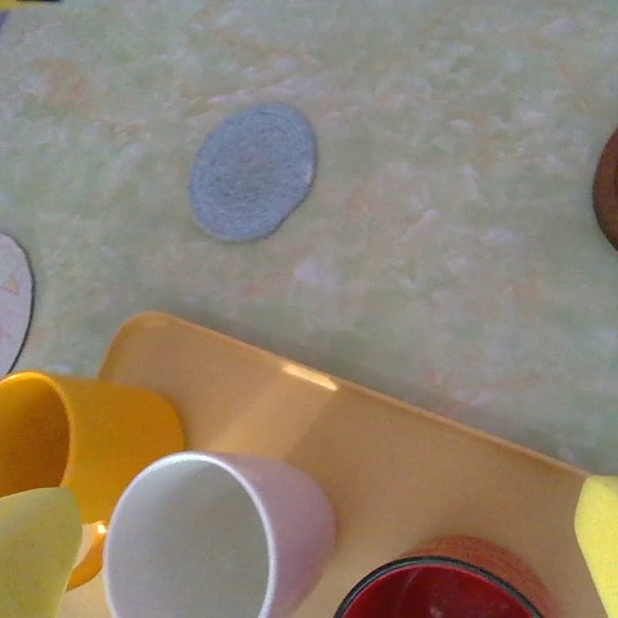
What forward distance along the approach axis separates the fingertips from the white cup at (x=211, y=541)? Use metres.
approximately 0.114 metres

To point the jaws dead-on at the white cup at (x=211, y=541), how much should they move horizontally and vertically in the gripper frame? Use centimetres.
left by 5.6 centimetres, down by 14.4 centimetres

